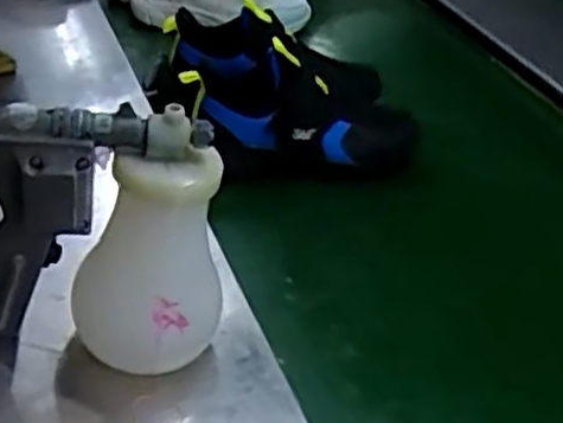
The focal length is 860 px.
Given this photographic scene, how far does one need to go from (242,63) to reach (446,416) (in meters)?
0.427

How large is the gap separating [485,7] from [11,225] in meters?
1.005

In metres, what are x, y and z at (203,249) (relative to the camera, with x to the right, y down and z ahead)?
(-0.055, 0.027, 0.601)

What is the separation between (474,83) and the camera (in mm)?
1203

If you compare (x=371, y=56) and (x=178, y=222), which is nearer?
(x=178, y=222)

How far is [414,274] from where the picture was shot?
2.639ft

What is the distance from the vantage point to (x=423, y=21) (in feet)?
4.525

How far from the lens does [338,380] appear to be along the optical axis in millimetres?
705

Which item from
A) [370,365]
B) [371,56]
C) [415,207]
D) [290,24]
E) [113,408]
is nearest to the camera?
[113,408]

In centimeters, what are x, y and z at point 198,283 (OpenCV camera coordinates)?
(-5.8, 5.1, 60.1)

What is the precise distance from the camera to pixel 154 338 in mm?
600

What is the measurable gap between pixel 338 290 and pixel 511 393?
175 mm

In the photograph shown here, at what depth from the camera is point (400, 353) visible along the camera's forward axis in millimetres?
732

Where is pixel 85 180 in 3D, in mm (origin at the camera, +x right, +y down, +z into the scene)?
(-127, -20, 552)

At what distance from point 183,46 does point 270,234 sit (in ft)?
0.797

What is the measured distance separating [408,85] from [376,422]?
678mm

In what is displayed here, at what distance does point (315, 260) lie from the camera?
0.840m

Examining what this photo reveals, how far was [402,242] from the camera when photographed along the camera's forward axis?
33.18 inches

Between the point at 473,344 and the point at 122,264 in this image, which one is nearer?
the point at 122,264

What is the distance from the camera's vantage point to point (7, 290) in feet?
2.001

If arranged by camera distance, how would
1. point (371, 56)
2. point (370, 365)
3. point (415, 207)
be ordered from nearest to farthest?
1. point (370, 365)
2. point (415, 207)
3. point (371, 56)

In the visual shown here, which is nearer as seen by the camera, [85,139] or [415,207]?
[85,139]

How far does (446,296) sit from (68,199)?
14.94 inches
